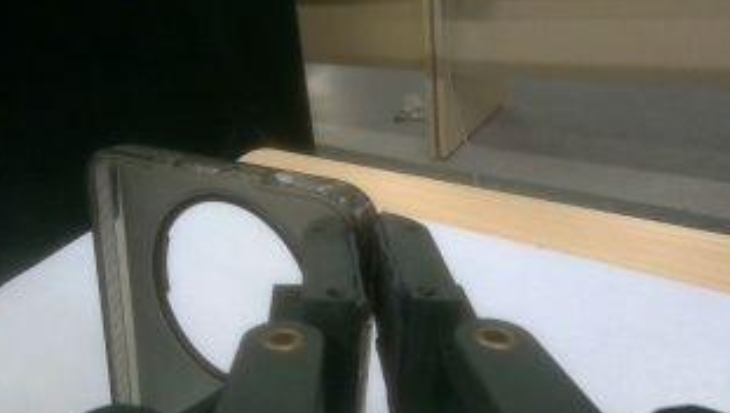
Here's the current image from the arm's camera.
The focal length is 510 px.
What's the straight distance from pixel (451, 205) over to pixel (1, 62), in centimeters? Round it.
103cm
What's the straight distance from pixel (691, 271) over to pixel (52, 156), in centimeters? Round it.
123cm
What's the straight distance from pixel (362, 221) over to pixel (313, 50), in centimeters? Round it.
192cm
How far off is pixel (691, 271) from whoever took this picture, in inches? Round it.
15in
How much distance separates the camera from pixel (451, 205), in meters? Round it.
0.50m
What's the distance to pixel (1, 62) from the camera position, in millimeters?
1002mm
